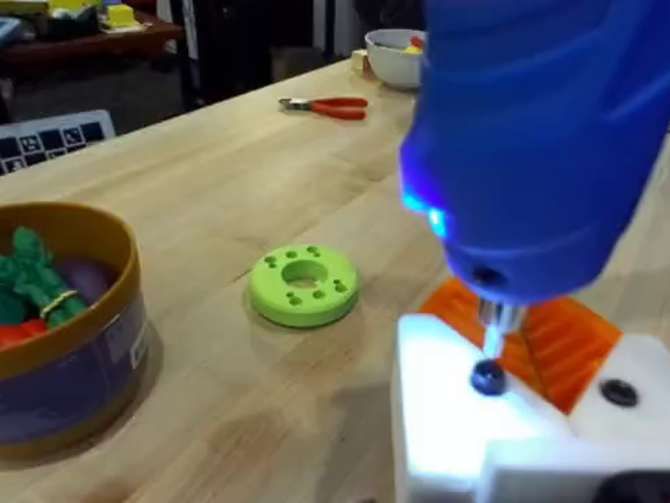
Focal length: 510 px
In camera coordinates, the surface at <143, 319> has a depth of 326 millimetres.
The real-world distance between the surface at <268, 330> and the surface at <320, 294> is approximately 48 millimetres.
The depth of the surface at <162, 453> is 310 millimetres.
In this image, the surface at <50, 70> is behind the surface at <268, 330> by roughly 3129 millimetres.
